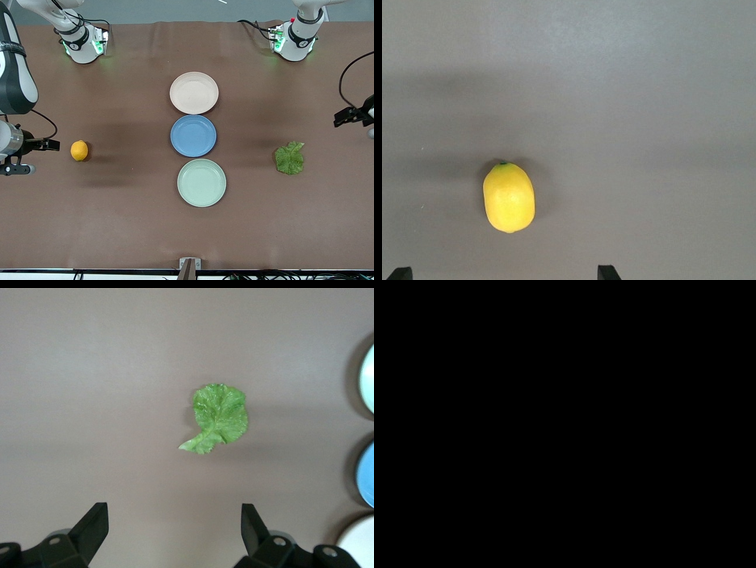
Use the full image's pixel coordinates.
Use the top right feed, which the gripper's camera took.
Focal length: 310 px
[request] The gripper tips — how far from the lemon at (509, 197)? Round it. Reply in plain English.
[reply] From the fingertips, the distance to the lemon at (509, 197) comes to 20 centimeters.
